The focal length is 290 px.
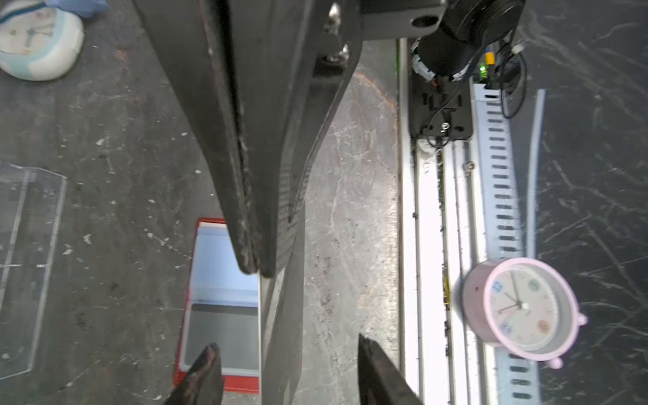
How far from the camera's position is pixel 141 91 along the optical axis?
34.5cm

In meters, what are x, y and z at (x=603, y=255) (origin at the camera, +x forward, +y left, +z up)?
(0.342, -0.292, -0.052)

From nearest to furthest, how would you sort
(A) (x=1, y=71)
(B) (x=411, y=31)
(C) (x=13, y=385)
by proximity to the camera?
(B) (x=411, y=31), (C) (x=13, y=385), (A) (x=1, y=71)

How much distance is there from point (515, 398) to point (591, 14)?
45.2 cm

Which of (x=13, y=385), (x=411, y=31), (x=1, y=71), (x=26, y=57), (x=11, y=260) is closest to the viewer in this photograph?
(x=411, y=31)

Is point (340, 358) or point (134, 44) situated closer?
point (340, 358)

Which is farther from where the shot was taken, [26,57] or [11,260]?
[26,57]

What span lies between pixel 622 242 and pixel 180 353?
47.9cm

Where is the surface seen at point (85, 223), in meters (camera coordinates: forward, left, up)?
(0.304, 0.276, -0.023)

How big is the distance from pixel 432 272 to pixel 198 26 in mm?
325

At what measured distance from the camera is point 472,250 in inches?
13.22

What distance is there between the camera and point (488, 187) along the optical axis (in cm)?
35.1

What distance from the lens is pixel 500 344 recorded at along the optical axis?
0.289 metres

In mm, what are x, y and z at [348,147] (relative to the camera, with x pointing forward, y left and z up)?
(351, -27, 62)

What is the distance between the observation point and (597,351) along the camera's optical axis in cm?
32.0

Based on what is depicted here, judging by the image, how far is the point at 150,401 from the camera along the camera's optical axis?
10.78 inches

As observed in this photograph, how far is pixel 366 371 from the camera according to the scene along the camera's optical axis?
0.264ft

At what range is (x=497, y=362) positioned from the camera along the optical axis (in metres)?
0.312

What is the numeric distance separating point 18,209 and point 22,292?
0.092 m

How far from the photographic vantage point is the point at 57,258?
0.293 metres

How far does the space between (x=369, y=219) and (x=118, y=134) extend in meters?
0.320

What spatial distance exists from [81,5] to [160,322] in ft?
1.242

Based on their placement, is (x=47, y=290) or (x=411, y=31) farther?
(x=47, y=290)
